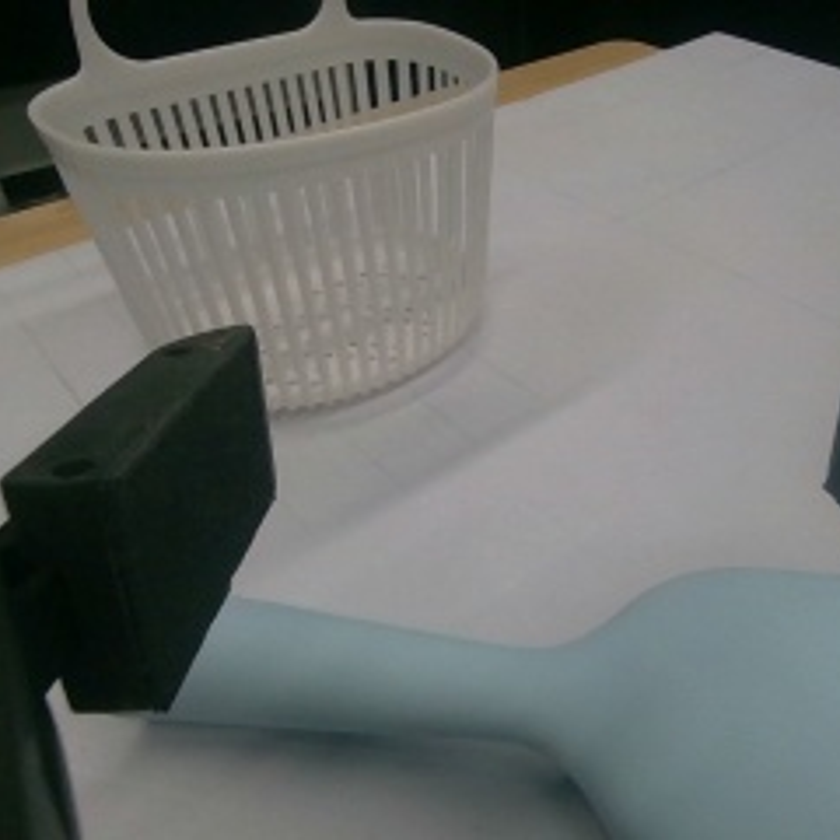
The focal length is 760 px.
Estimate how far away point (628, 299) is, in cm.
31.5
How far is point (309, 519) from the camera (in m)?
0.224
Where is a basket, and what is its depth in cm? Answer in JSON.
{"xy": [274, 162], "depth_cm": 19.6}
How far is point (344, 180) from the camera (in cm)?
20.7
